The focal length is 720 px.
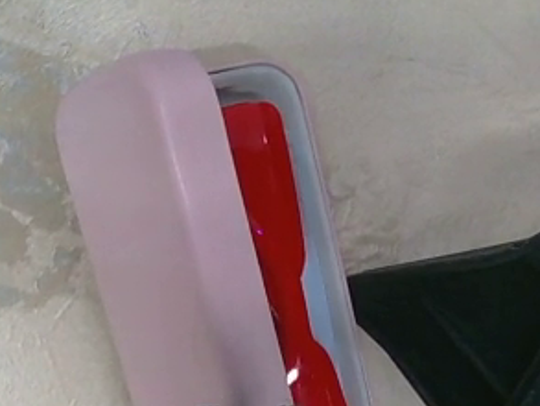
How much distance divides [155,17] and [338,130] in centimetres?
7.4

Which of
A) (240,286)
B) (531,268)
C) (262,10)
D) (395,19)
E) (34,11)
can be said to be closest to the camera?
(240,286)

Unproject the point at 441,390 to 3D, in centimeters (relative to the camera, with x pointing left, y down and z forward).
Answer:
(-5.5, 5.9, 22.2)

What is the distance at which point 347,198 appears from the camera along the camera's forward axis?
0.873 ft

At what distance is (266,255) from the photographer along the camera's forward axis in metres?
0.220

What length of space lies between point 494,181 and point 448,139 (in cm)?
2.9

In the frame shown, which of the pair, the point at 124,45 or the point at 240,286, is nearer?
the point at 240,286

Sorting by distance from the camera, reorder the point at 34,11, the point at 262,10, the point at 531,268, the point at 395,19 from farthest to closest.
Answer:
the point at 395,19 → the point at 262,10 → the point at 34,11 → the point at 531,268

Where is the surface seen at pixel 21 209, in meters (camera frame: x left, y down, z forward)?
(0.074, 0.002, 0.218)

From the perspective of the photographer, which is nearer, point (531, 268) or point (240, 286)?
point (240, 286)

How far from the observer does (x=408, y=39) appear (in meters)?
0.279

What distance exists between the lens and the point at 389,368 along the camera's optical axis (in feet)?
0.896

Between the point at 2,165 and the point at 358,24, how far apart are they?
0.134 meters

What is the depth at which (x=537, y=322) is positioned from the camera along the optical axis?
0.642ft

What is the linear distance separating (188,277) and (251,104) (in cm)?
8.1

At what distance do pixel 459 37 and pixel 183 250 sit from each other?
6.96 inches

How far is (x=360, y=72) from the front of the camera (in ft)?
0.884

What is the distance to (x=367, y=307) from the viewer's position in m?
0.246

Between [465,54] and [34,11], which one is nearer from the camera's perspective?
[34,11]

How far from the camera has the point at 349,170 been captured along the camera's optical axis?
10.50 inches

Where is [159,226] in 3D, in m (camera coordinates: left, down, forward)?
(0.025, 0.005, 0.163)

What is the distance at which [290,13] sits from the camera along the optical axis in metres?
0.258

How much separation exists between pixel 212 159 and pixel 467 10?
17.4 cm
